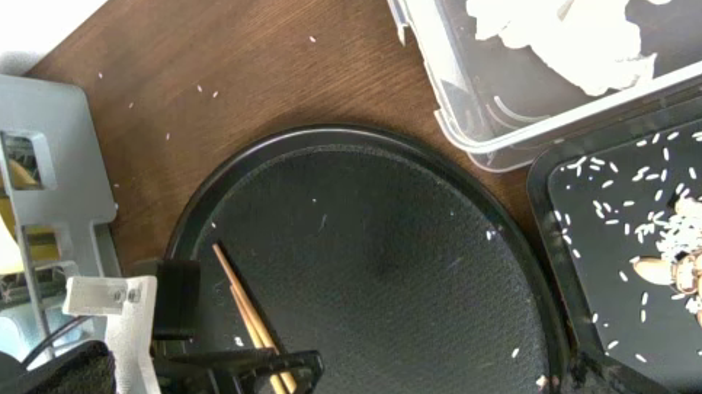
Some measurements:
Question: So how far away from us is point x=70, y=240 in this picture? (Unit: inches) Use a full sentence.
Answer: Point x=70, y=240 appears at a camera distance of 17.7 in.

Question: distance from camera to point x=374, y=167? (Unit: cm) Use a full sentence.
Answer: Point x=374, y=167 appears at a camera distance of 36.7 cm.

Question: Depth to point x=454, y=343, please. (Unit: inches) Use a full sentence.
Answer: Point x=454, y=343 appears at a camera distance of 13.5 in.

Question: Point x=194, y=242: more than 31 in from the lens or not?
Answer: no

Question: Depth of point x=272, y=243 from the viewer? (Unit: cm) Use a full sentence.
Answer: The depth of point x=272, y=243 is 41.1 cm.

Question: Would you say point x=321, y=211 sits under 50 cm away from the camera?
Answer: yes

